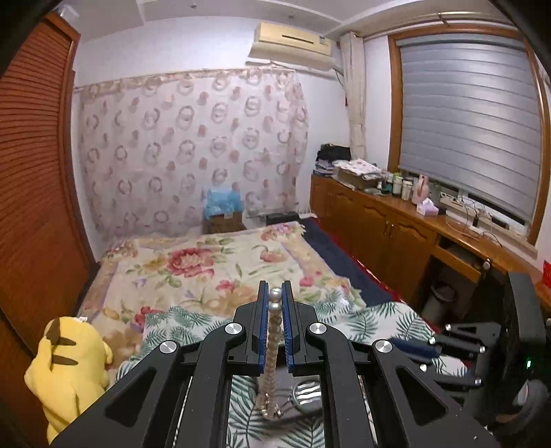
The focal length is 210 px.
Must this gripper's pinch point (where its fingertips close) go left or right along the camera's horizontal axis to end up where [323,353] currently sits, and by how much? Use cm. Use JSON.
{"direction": "right", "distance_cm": 1.8}

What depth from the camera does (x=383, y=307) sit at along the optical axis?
0.453m

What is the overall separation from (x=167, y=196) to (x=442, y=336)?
208.9cm

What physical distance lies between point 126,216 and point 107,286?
120.1 cm

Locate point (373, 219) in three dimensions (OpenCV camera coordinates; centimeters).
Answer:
(77.8, -11.8, 154.5)

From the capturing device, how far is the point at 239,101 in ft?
5.538

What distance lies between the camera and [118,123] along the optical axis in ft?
4.317

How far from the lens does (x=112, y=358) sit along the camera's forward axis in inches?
18.06

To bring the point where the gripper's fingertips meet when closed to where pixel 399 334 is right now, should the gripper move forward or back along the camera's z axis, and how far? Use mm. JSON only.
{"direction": "forward", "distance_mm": 244}

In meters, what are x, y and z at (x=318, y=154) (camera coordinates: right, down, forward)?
(0.473, -0.883, 2.192)

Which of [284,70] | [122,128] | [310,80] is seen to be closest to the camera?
[122,128]

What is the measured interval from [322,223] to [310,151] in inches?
31.64

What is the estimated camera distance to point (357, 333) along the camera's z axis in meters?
0.391

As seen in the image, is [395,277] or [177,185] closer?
[395,277]

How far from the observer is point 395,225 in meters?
1.349

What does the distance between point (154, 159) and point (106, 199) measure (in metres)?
0.636

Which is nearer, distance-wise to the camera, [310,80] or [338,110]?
[310,80]

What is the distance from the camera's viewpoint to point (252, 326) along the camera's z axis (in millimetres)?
83

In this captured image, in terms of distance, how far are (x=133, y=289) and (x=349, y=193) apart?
175.6cm

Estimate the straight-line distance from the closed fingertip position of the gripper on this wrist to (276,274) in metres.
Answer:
0.916

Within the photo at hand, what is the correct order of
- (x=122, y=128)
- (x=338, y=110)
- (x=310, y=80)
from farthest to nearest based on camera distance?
1. (x=338, y=110)
2. (x=310, y=80)
3. (x=122, y=128)

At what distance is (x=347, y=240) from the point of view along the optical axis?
1.891m

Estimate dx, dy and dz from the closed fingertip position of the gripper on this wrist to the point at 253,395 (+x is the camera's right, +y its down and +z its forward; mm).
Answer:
(-36, 231, 145)

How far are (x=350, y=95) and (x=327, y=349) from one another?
7.768ft

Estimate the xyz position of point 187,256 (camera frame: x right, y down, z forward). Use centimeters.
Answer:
(-50.7, 12.4, 114.3)

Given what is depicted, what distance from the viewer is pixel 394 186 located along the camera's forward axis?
1.621 metres

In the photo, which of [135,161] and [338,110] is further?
[338,110]
